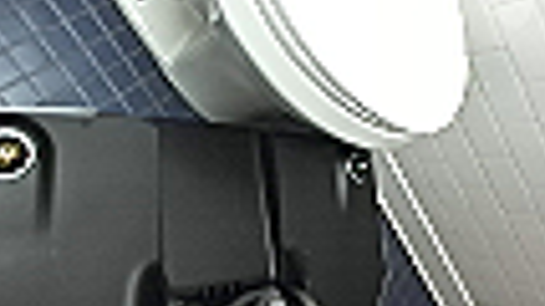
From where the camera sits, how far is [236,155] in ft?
2.449

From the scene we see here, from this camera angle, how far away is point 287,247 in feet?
2.329

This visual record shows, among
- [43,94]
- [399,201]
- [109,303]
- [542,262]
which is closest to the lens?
[109,303]

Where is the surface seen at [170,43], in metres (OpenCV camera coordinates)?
(-0.194, -0.213, 0.905)

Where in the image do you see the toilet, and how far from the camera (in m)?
[170, 17], 0.906 m

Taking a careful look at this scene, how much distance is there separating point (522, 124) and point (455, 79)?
23.2 centimetres

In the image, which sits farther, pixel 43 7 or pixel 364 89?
pixel 43 7

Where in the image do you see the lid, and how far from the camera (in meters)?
(343, 2), 0.575 meters

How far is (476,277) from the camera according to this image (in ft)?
3.896

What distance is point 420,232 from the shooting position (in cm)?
122.0

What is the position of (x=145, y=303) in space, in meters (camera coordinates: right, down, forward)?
(-0.150, 0.180, 0.576)

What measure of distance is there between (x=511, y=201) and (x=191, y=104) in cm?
71.9

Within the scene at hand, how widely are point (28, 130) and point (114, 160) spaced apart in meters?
0.100

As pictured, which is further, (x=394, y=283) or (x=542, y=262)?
(x=394, y=283)

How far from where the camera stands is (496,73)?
2.620 ft

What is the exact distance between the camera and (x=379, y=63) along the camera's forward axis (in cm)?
60.3

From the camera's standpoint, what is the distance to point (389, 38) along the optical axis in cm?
61.9

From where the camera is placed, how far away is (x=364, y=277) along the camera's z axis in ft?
2.580

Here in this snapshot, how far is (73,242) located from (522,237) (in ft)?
2.982
